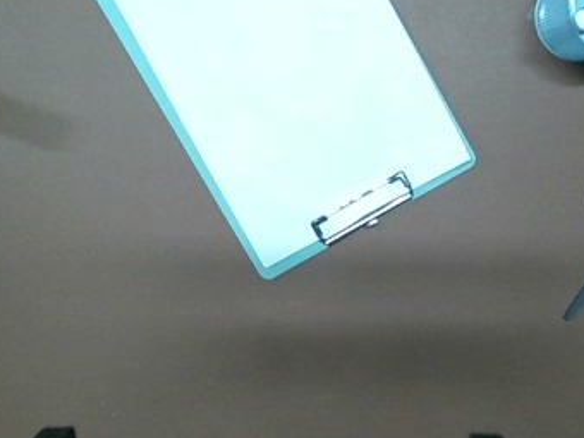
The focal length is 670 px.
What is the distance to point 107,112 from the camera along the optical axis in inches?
23.84

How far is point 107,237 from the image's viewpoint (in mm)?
623

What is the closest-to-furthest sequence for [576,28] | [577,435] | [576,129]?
1. [576,28]
2. [576,129]
3. [577,435]

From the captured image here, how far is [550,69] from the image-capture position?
56.6cm

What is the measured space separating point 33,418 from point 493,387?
0.440 metres

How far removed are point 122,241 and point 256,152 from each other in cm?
15.0

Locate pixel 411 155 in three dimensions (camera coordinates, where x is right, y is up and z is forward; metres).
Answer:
(0.106, 0.056, 0.584)

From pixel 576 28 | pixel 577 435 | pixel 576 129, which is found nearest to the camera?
pixel 576 28

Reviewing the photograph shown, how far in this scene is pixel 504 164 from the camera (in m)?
0.581

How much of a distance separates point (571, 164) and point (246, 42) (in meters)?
0.306

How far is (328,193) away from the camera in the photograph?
23.45 inches

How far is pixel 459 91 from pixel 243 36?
0.643ft

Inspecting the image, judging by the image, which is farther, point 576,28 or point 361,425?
point 361,425

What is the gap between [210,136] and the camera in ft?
1.965

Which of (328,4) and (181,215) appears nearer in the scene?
(328,4)

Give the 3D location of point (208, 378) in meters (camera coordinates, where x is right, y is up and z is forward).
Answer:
(-0.078, -0.150, 0.634)

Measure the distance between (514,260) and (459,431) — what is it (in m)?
0.170

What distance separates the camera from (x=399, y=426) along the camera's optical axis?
24.56 inches

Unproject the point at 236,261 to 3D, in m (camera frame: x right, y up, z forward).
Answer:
(-0.051, -0.039, 0.615)

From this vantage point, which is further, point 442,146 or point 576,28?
point 442,146

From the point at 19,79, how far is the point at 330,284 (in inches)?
13.28

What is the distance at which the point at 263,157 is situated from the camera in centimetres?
59.7

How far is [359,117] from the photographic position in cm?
58.4
